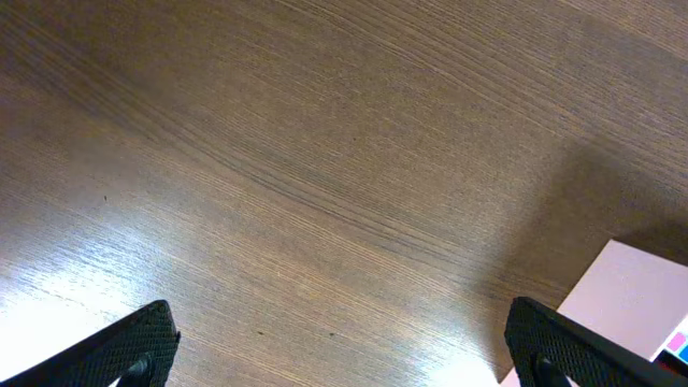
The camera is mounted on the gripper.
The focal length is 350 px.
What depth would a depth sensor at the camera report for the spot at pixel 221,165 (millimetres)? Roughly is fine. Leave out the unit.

341

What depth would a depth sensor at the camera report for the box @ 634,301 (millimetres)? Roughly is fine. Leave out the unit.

277

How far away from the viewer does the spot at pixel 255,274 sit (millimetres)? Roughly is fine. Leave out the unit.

354

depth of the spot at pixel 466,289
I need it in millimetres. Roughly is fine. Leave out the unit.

349

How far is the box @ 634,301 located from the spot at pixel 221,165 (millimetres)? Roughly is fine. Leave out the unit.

377

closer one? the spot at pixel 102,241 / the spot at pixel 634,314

spot at pixel 634,314

